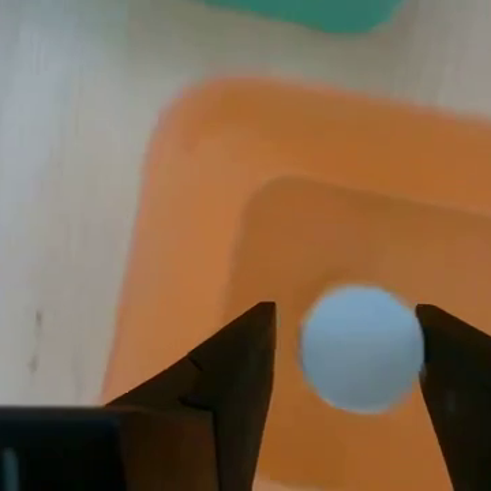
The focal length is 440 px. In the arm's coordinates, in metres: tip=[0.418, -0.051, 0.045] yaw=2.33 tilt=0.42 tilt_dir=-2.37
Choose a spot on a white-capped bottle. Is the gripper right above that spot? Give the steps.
White-capped bottle: at (360, 347)
Where the gripper would land: (347, 327)
Offset right in the image ~ 0.001 m
Offset up in the image ~ -0.003 m
Image right, in the arm's axes = (cos(yaw), sin(yaw)) = (cos(2.33), sin(2.33)) = (-0.688, 0.725)
Image up, in the arm's axes = (-sin(yaw), cos(yaw)) = (-0.725, -0.688)
Move = offset right * image right + offset up * image up = 0.001 * (-0.688, 0.725) + (-0.003) * (-0.725, -0.688) = (0.001, 0.003) m
Goal = tip + move = (0.418, -0.051) + (0.001, 0.003) = (0.419, -0.048) m
Distance to move = sqrt(0.001**2 + 0.003**2) = 0.003 m
Lined up (within 0.02 m)? 0.003 < 0.02, so yes
